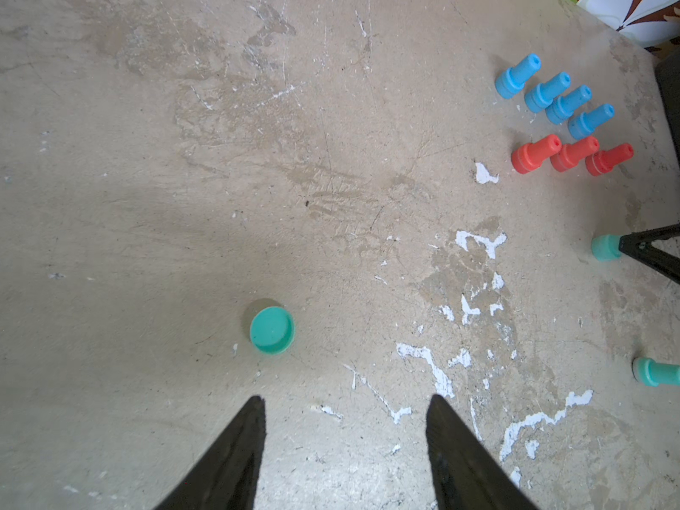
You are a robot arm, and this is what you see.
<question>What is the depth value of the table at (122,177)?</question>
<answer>By my estimate, the table at (122,177) is 6.6 inches from the camera.</answer>
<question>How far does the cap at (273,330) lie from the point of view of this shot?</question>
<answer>The scene depth at the cap at (273,330) is 7.0 inches.</answer>
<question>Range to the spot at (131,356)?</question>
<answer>The z-distance from the camera to the spot at (131,356) is 6.1 inches.</answer>
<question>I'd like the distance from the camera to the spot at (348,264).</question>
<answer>The spot at (348,264) lies at roughly 8.1 inches from the camera.</answer>
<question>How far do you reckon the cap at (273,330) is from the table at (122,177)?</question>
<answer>The distance separating the cap at (273,330) and the table at (122,177) is roughly 4.7 inches.</answer>
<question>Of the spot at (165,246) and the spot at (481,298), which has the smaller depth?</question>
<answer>Comparing the spot at (165,246) with the spot at (481,298), the nearer to the camera is the spot at (165,246).</answer>
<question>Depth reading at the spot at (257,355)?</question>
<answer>The spot at (257,355) sits 6.9 inches from the camera.</answer>
